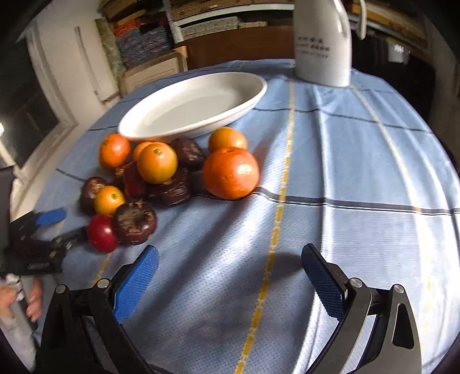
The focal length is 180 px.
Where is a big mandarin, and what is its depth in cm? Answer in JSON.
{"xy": [230, 170], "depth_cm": 13.2}
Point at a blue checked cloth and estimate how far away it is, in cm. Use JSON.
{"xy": [363, 183], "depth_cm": 13.7}
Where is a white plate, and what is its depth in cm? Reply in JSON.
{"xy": [194, 107], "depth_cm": 27.8}
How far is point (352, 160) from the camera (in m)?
0.156
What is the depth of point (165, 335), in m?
0.091
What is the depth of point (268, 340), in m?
0.083
